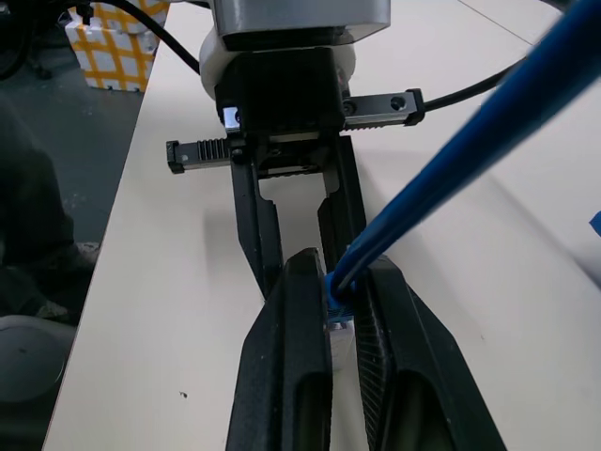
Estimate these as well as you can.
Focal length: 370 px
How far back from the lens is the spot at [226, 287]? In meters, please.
I'd estimate 0.17 m.
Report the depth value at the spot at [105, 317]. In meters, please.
I'd say 0.16 m.
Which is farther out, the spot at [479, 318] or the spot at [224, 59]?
The spot at [479, 318] is farther.
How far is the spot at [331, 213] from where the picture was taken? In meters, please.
Close to 0.14 m.
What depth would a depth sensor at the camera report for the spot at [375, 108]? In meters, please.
Roughly 0.15 m from the viewpoint.
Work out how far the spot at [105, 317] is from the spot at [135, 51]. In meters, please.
It comes to 1.08 m.
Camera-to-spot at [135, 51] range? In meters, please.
The spot at [135, 51] sits about 1.03 m away.
